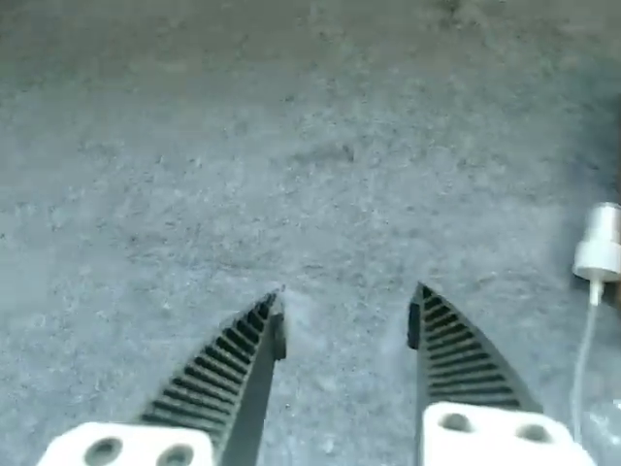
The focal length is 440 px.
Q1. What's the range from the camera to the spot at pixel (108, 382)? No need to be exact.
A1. 27 centimeters

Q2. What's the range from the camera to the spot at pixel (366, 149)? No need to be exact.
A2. 30 centimeters

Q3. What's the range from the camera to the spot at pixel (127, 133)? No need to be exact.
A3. 35 centimeters

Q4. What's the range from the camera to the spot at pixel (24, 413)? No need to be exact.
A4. 27 centimeters

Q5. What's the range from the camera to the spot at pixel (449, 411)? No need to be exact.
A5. 8 centimeters

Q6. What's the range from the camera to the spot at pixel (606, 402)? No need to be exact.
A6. 22 centimeters

